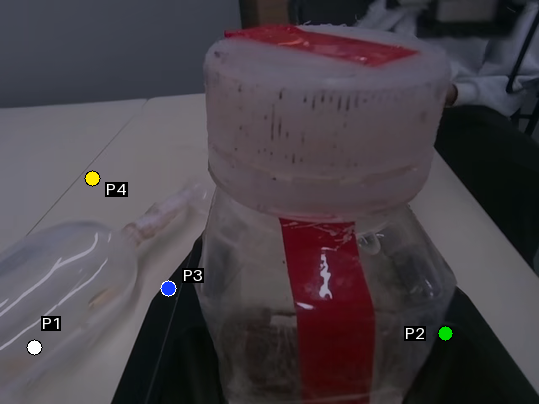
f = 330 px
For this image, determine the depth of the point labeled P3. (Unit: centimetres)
6.7
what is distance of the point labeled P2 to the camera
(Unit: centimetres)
6.0
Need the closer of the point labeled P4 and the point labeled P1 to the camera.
point labeled P1
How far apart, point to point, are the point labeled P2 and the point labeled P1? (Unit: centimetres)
20.8
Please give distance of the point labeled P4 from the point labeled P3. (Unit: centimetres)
34.1
